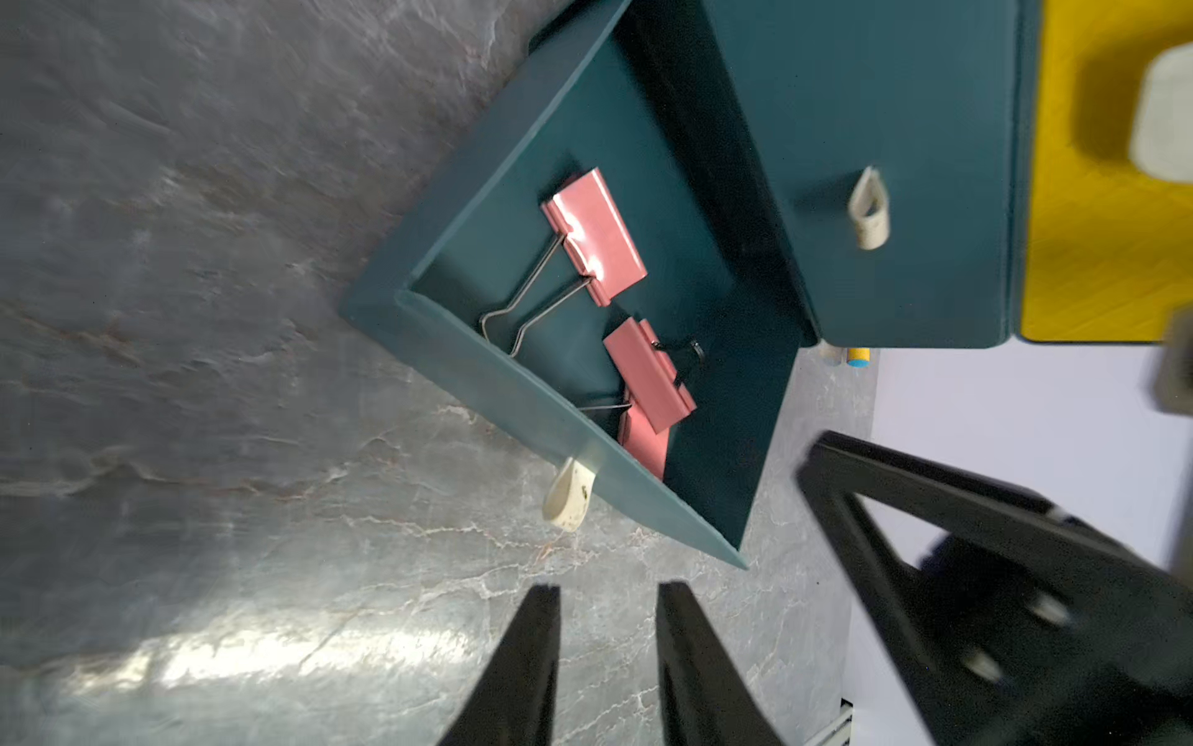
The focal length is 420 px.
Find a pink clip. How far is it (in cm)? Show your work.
Position in the image: (644, 363)
Opposite edges: (621, 325), (676, 422)
Span in the image = √((676 - 621)² + (422 - 325)²) = 112 px
Physical span ≈ 5.2 cm
Depth = focal length · physical span / span in the image = 420 · 5.2 / 112 = 19.5 cm
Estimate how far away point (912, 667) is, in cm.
10.5
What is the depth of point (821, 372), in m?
0.473
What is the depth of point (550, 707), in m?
0.090
